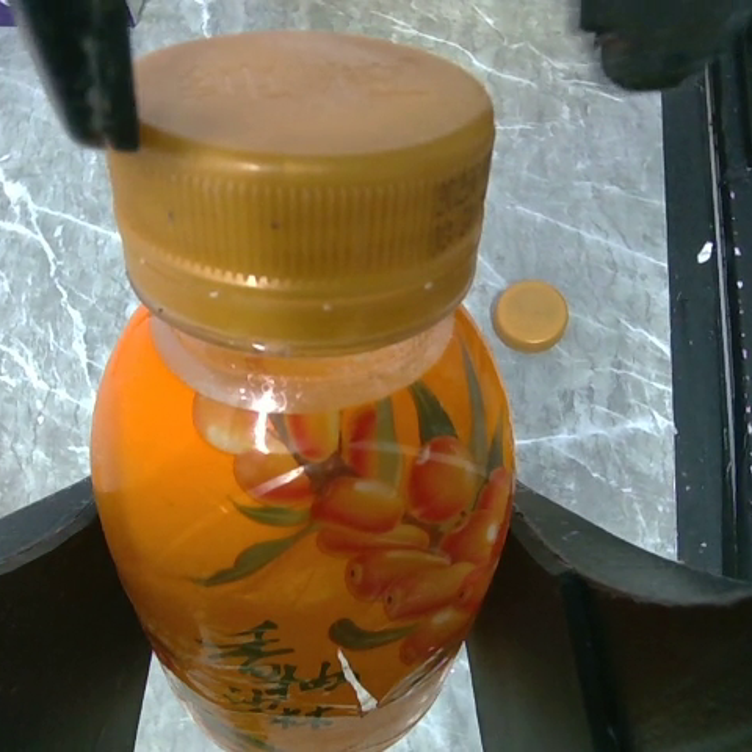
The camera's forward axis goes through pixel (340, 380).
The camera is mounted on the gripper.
The camera defines the axes x right, y down, z forward. What's the position of the bottle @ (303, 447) relative to it in millimeters? Answer: (-4, 7, 65)
